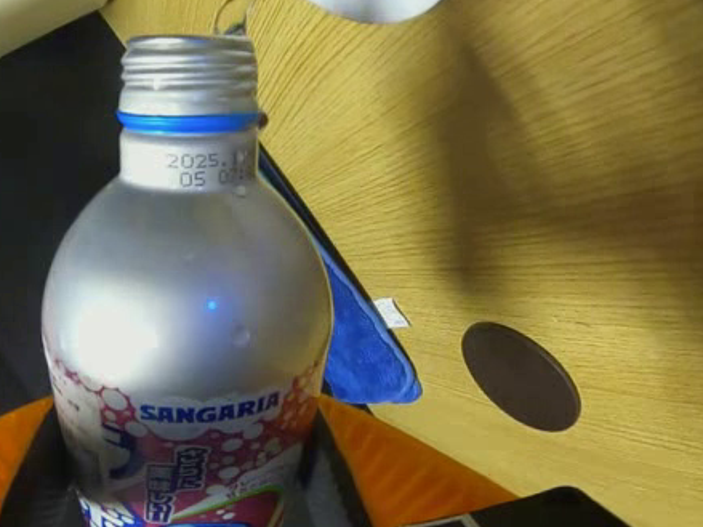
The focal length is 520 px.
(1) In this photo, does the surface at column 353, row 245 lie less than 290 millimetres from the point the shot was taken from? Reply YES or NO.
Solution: NO
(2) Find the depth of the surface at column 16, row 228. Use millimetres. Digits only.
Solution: 441
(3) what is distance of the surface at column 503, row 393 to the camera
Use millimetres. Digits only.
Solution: 343
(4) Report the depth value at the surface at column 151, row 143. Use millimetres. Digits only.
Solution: 79
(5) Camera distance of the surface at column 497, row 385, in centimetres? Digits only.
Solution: 34.3
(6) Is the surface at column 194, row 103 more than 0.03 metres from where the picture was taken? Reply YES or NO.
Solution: YES
